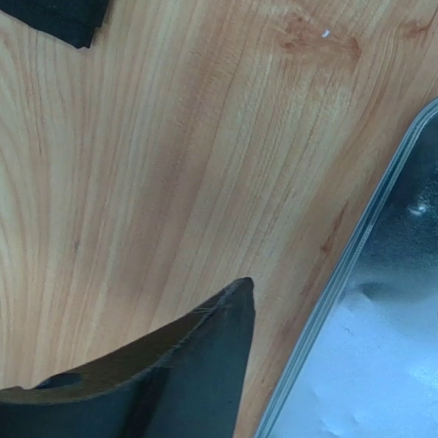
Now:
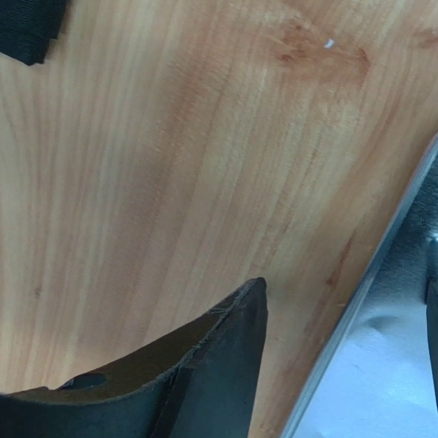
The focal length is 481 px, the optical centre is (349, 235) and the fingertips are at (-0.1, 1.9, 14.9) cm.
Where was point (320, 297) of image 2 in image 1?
[316, 262]
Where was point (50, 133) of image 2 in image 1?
[92, 108]
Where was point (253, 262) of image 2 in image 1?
[257, 227]
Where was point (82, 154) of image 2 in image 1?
[118, 126]
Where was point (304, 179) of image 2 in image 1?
[302, 153]
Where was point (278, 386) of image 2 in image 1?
[277, 344]
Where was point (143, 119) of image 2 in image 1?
[168, 97]
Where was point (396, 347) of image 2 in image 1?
[384, 314]
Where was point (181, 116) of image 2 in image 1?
[200, 95]
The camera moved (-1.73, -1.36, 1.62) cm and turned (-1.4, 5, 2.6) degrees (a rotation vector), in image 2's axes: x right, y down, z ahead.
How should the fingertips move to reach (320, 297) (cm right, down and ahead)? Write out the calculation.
In image 1: (316, 262)
Lens distortion: small
Without the rotation = (316, 262) rotated by (1.4, -5, -2.6) degrees = (275, 253)
Shift in x = 275 - 320 = -45 px
Pixels from centre = 275 - 349 = -74 px
Depth = (focal length × move right - pixels from centre × move ahead) / shift = (481 × (-1.73) - (-74) × 1.62) / (-45) = (-832.13 - (-119.88)) / (-45) = -712.25 / (-45) = 15.8 cm
Right of the camera = (x - centre x) × depth / focal length = (320 - 349) × 15.8 / 481 = -1.0 cm
Down from the camera = (y - centre y) × depth / focal length = (297 - 235) × 15.8 / 481 = 2.0 cm
Offset = (right, down, depth) - fingertips = (-1.0, 2.0, 15.8) - (-0.1, 1.9, 14.9) = (-0.9, 0.1, 0.9) cm
Would closing now pinch that exact spot? yes
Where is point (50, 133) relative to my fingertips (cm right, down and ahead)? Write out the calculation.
In image 1: (92, 108)
Lens distortion: small
Without the rotation = (92, 108) rotated by (1.4, -5, -2.6) degrees = (27, 102)
Shift in y = 102 - 133 = -31 px
Pixels from centre = 102 - 235 = -133 px
Depth = (focal length × move down - pixels from centre × move ahead) / shift = (481 × (-1.36) - (-133) × 1.62) / (-31) = (-654.16 - (-215.46)) / (-31) = -438.7 / (-31) = 14.2 cm
Right of the camera = (x - centre x) × depth / focal length = (50 - 349) × 14.2 / 481 = -8.8 cm
Down from the camera = (y - centre y) × depth / focal length = (133 - 235) × 14.2 / 481 = -3.0 cm
Offset = (right, down, depth) - fingertips = (-8.8, -3.0, 14.2) - (-0.1, 1.9, 14.9) = (-8.7, -4.9, -0.7) cm
Would closing now pinch that exact spot? no
